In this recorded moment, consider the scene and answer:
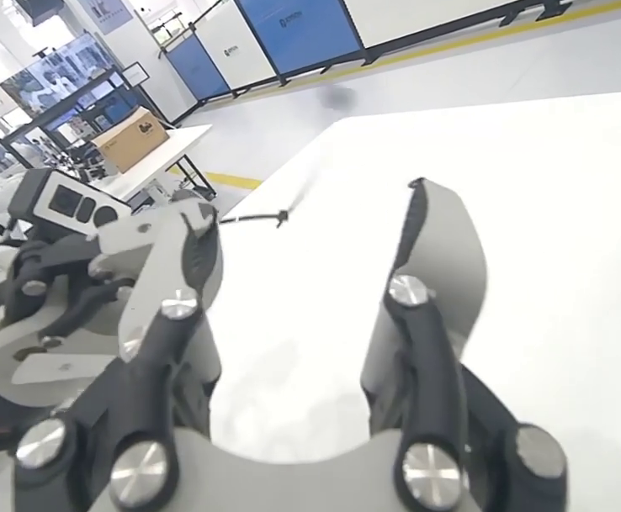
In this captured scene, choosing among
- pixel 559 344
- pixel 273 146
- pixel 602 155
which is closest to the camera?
pixel 559 344

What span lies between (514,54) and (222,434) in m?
2.185

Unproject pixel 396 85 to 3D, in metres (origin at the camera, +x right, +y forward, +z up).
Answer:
(0.557, 2.292, 1.090)

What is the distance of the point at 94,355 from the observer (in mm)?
194

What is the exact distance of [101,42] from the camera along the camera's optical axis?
4259 millimetres

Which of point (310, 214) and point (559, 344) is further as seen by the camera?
point (310, 214)

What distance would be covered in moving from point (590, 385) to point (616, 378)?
1.3 centimetres

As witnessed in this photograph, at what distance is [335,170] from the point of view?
574 millimetres

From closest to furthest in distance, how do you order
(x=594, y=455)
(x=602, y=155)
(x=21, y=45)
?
(x=594, y=455) < (x=602, y=155) < (x=21, y=45)

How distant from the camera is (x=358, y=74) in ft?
9.044

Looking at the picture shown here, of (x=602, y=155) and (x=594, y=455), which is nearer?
(x=594, y=455)

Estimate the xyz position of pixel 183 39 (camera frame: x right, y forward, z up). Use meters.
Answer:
(-1.545, 4.340, 2.707)

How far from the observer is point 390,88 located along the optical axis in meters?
2.289

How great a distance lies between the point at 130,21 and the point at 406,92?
13.402 feet

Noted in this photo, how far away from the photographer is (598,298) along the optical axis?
0.259 meters

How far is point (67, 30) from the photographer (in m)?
4.534

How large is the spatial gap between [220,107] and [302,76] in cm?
131.8

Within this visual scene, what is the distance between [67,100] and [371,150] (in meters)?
2.197

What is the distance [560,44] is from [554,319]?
198.4cm

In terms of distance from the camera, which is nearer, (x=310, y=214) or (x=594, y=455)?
(x=594, y=455)

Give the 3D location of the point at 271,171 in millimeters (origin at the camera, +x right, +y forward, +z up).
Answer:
(-222, 2284, 537)

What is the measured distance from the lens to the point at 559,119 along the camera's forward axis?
15.42 inches

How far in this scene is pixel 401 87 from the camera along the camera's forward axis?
87.09 inches
